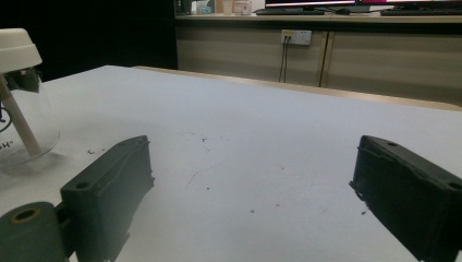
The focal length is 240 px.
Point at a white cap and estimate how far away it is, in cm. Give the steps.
Position in the image: (20, 57)
Endpoints: (20, 28), (20, 68)
Size in pixels = 68 - 28 = 40 px
True size: about 3.4 cm
Distance = focal length * true size / size in pixels = 240 * 3.4 / 40 = 20.4 cm
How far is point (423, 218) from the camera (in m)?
0.066
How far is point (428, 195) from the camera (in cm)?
6.4
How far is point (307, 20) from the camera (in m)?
1.334
